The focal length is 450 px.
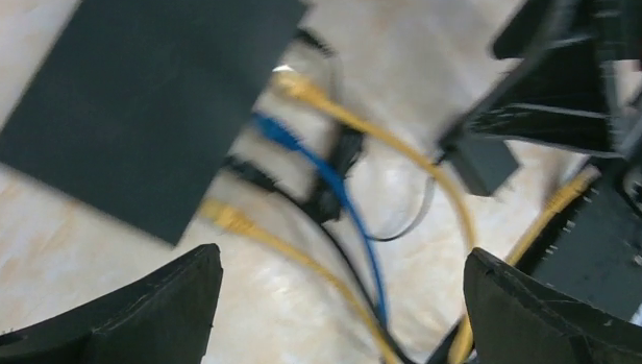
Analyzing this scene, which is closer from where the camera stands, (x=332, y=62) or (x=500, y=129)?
(x=500, y=129)

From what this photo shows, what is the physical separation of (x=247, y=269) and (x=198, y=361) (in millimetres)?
157

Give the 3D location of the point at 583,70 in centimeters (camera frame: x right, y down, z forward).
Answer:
(11.3, -4.8, 19.1)

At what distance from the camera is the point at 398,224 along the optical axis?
1.030 feet

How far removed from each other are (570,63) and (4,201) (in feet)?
0.946

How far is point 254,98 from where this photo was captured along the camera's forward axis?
0.258 metres

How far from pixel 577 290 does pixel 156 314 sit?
0.369 metres

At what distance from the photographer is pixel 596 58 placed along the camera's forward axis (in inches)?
7.24

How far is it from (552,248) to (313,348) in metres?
0.209

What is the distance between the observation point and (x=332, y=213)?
0.293 meters

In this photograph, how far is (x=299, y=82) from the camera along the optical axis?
0.890ft

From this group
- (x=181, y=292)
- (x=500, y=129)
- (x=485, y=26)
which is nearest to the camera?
(x=181, y=292)

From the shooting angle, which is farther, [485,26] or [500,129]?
[485,26]

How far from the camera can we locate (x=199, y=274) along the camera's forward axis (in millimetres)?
128

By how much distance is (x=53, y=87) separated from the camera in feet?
0.742

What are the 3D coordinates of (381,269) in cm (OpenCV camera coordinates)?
(4.3, 6.1, 31.2)

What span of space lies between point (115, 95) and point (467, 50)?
23.3cm

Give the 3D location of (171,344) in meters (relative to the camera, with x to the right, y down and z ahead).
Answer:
(-0.036, 0.039, 0.107)

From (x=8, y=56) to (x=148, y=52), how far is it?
0.074 meters

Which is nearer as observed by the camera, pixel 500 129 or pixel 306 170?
pixel 500 129

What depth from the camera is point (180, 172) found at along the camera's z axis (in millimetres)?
247

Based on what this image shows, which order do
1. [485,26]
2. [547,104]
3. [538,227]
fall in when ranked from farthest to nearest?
[538,227] > [485,26] > [547,104]

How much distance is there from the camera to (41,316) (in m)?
0.252
